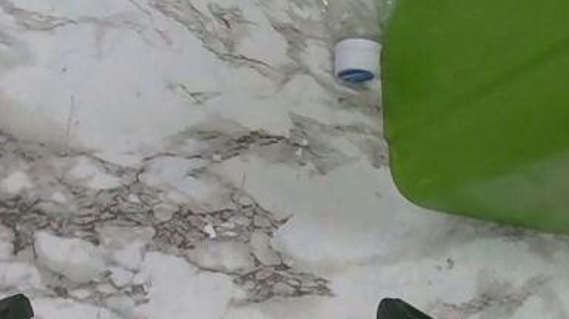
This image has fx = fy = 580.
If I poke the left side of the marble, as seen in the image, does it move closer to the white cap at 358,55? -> yes
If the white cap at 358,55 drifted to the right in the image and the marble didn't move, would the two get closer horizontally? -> no
